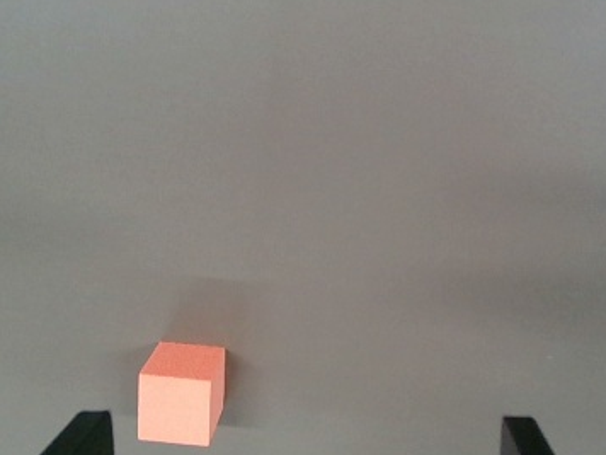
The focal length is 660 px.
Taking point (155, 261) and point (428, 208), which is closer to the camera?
point (428, 208)

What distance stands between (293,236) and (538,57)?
0.823 ft

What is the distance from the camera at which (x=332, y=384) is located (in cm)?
61.4

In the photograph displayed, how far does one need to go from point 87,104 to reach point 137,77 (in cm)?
4.8

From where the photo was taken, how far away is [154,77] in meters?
0.539

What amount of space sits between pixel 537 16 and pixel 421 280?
24.0cm

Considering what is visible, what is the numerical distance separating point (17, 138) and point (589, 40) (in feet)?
1.560

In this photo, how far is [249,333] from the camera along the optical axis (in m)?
0.605

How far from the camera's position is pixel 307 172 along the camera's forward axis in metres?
0.553

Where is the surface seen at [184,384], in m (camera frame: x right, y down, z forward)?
(-0.097, 0.129, 0.562)

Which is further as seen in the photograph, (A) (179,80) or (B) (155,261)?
(B) (155,261)

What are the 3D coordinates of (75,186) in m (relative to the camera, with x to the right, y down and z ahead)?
(-0.192, -0.035, 0.575)

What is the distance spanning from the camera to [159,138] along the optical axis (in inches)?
21.84

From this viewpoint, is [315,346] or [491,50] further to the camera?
[315,346]

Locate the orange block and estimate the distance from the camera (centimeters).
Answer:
[181,394], 56.5 centimeters

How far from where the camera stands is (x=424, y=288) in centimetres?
57.6

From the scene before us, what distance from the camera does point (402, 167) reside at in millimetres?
544

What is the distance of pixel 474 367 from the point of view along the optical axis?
1.954 feet
